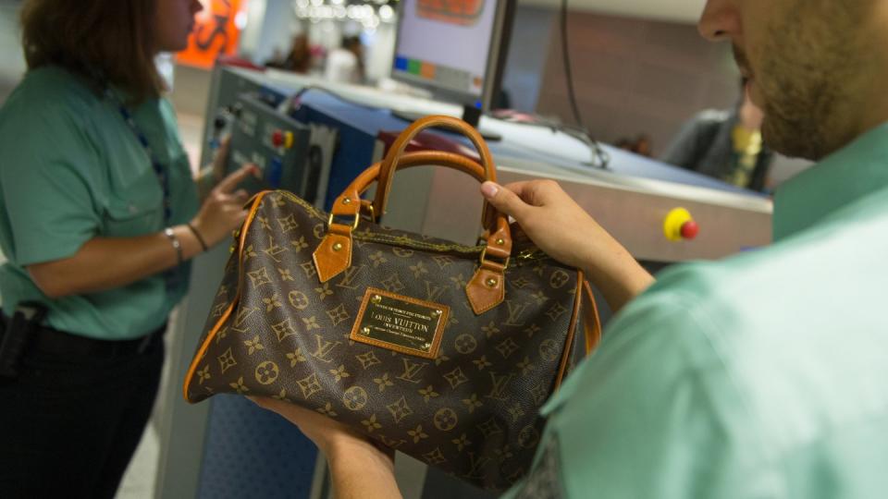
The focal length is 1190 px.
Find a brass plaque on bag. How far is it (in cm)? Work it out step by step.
Location: (400, 323)
Opposite edges: (358, 315), (443, 332)
Span in pixels = sqrt((443 - 358)**2 + (332 - 315)**2) = 87 px
True span ~ 7.1 cm
Distance from the camera = focal length * true span / span in pixels = 1190 * 7.1 / 87 = 97.1 cm
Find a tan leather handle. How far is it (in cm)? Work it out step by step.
Location: (383, 174)
Opposite edges: (340, 194), (511, 233)
Span in pixels = sqrt((511 - 340)**2 + (233 - 194)**2) = 175 px
True span ~ 14.4 cm
Distance from the camera = focal length * true span / span in pixels = 1190 * 14.4 / 175 = 97.9 cm
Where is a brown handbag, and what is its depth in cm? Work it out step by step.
Location: (399, 323)
Opposite edges: (225, 283), (573, 364)
Span in pixels = sqrt((573 - 225)**2 + (364 - 283)**2) = 357 px
True span ~ 29.3 cm
Distance from the camera = focal length * true span / span in pixels = 1190 * 29.3 / 357 = 97.7 cm
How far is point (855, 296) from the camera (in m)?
0.67
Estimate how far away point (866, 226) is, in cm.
68.1
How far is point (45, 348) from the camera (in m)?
1.36
